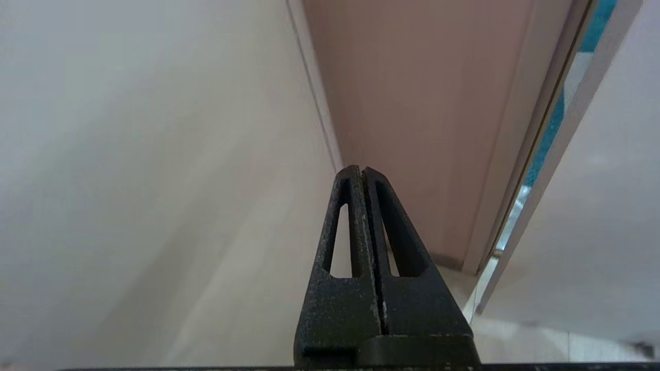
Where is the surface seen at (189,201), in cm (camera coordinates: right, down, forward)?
(-12.7, 1.0, 30.0)

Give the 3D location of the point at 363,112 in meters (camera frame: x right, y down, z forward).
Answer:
(0.058, -0.138, 0.591)

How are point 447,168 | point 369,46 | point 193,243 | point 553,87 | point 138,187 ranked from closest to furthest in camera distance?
point 138,187, point 193,243, point 553,87, point 369,46, point 447,168

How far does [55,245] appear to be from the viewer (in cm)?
20.8

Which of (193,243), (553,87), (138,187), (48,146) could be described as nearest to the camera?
(48,146)

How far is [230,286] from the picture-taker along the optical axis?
37.4 cm

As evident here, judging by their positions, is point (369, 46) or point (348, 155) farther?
point (348, 155)

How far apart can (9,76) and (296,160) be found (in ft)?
1.037

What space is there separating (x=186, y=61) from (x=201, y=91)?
0.091ft

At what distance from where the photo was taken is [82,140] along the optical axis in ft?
0.697

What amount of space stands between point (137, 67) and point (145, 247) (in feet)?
0.452

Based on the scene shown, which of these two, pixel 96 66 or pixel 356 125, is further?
pixel 356 125

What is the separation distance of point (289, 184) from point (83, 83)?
0.275 meters

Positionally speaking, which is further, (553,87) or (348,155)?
(348,155)

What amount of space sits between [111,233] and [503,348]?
80.1cm

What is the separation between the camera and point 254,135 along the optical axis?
0.372 m

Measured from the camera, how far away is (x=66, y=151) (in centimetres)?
20.5

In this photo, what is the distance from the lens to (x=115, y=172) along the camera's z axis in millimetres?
235

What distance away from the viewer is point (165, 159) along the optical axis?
0.270m

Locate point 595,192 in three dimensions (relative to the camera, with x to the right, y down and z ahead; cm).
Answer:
(31.3, 0.3, 39.2)

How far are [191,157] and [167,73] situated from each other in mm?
72

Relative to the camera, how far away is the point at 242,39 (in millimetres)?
327

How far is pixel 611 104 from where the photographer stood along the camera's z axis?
310 mm
